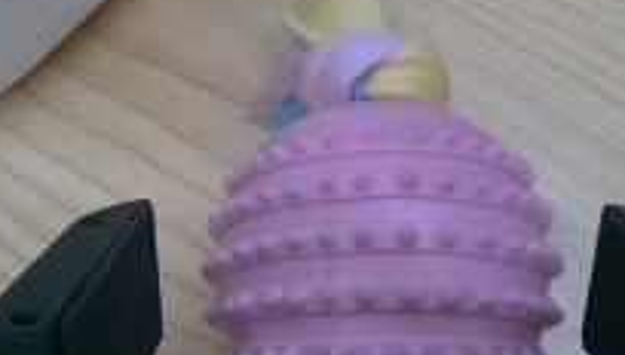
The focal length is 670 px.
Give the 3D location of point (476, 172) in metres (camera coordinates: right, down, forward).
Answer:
(0.020, 0.000, 0.083)

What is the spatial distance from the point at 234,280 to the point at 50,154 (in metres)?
0.085

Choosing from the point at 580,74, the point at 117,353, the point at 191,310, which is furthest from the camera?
the point at 580,74

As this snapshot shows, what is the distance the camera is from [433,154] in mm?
83

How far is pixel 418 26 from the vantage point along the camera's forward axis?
0.164 metres

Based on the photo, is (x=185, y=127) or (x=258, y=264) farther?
(x=185, y=127)

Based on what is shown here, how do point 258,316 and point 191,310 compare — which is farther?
point 191,310

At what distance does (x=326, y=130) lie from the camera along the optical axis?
8.5cm

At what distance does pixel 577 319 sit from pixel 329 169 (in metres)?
0.081

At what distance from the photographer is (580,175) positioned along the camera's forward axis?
14.8 cm

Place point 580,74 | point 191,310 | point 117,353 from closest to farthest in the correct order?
point 117,353 → point 191,310 → point 580,74

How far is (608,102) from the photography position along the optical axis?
15.5 centimetres

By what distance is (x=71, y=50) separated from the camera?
16.2cm

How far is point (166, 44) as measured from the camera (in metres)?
0.163

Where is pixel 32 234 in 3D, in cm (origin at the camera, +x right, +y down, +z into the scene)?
(-6.1, 1.2, 14.4)

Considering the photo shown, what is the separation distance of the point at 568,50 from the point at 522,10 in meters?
0.015

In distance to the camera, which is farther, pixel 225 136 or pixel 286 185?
pixel 225 136

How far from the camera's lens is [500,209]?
0.083 meters

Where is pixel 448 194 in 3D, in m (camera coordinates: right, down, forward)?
(0.016, 0.002, 0.080)

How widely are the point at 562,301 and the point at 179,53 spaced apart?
0.104m

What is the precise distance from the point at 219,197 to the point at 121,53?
45mm

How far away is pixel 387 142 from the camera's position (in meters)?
0.083

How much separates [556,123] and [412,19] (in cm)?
4.3
